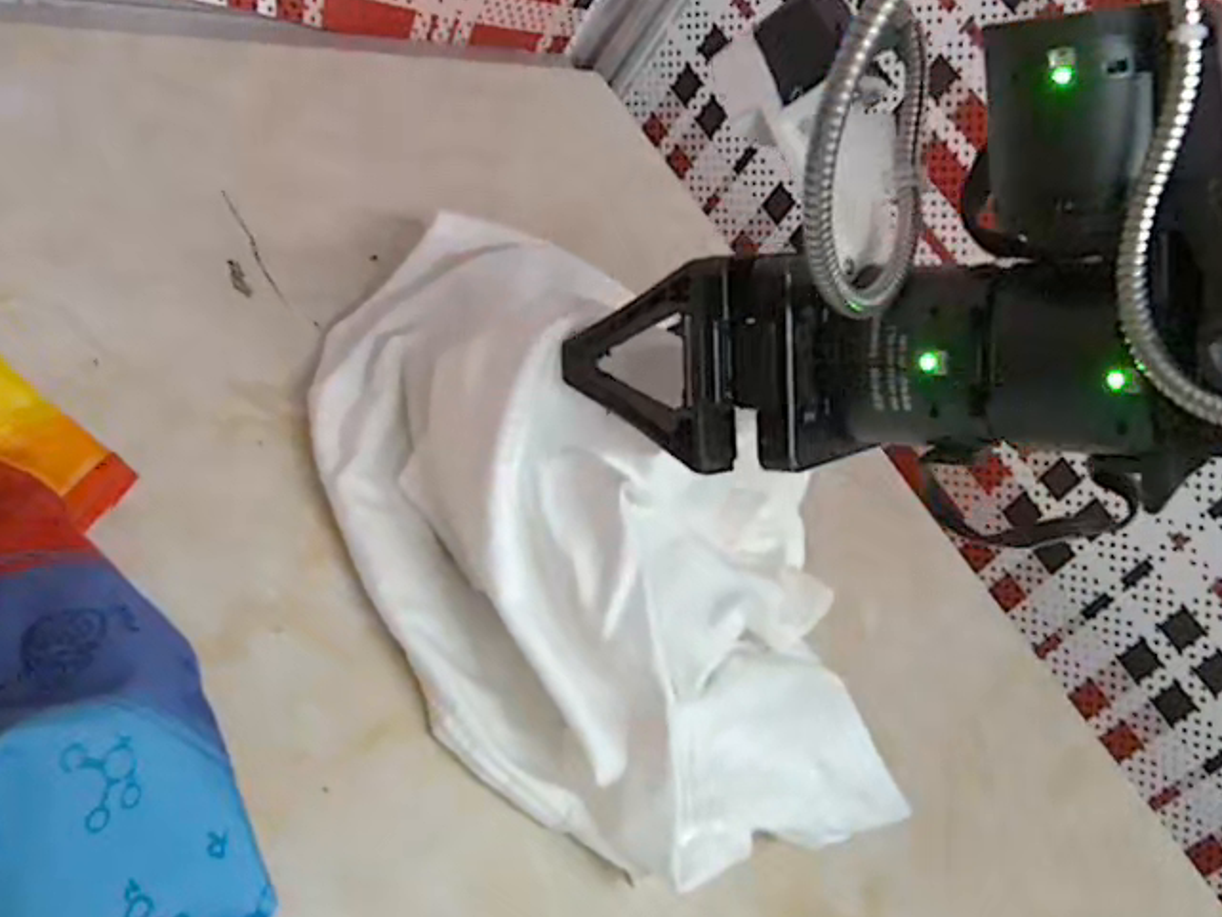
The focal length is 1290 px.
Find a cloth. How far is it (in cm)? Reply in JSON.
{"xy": [597, 597], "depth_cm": 47.0}
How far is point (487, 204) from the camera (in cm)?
70.6
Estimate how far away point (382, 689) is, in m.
0.470
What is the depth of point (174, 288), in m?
0.530
